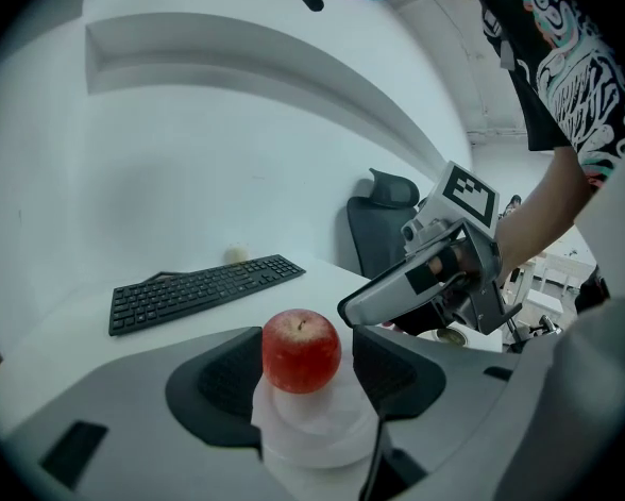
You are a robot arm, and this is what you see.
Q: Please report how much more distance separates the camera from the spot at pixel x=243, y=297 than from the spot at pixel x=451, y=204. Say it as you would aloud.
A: twenty centimetres
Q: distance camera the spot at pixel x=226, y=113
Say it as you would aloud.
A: thirty-seven centimetres
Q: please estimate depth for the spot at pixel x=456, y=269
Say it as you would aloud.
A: eleven centimetres
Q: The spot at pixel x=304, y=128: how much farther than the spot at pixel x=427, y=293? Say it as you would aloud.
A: forty-two centimetres
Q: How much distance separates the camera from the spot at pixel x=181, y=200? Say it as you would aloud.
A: thirty-seven centimetres
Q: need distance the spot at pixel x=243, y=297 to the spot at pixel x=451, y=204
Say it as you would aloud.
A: thirty-six centimetres
